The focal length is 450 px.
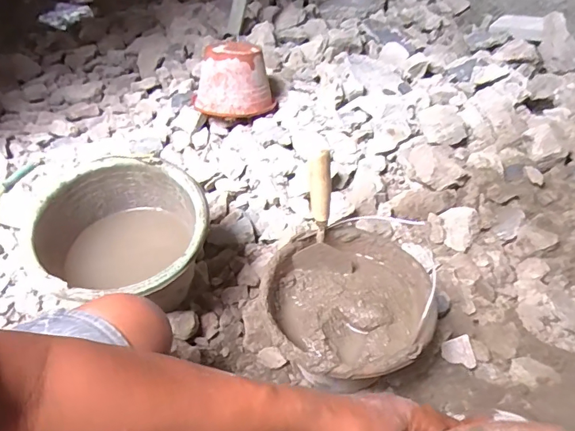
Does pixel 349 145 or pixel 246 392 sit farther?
pixel 349 145

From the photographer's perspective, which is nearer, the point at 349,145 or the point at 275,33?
the point at 349,145

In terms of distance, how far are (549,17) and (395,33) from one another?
60.3 centimetres

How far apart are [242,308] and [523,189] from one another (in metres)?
0.754

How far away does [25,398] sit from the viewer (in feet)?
0.974

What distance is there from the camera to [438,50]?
1866 millimetres

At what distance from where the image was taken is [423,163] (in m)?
1.070

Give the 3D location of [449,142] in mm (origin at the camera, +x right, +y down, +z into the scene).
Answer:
(434, -196, 1229)

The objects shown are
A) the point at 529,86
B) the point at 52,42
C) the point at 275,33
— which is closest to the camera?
the point at 529,86

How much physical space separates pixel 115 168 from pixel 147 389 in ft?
1.851

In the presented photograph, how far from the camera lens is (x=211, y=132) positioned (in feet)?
4.303

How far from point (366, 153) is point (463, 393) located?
2.182ft

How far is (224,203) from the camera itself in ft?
3.370

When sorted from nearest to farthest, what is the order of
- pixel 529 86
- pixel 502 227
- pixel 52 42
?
1. pixel 502 227
2. pixel 529 86
3. pixel 52 42

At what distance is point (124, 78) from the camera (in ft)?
5.690

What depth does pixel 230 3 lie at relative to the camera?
195.5 cm

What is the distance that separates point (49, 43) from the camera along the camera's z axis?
2210 millimetres

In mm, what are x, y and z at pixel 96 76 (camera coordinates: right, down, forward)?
(-758, -552, 1771)

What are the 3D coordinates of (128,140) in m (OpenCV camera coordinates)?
(-0.446, -0.211, 1.253)

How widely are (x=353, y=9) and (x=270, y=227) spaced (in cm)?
180.5

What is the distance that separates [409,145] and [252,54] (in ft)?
1.629

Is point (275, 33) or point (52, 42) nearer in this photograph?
point (275, 33)

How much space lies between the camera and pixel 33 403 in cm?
30.1
